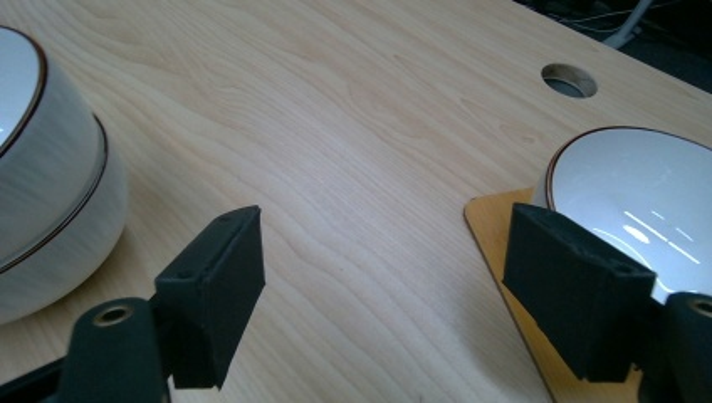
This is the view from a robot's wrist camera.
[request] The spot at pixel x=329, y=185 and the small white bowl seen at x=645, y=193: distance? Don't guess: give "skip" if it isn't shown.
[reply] 7.0 inches
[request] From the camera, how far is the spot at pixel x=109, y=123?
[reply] 10.1 inches
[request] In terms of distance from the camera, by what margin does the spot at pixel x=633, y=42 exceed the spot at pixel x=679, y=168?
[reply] 50.5 inches
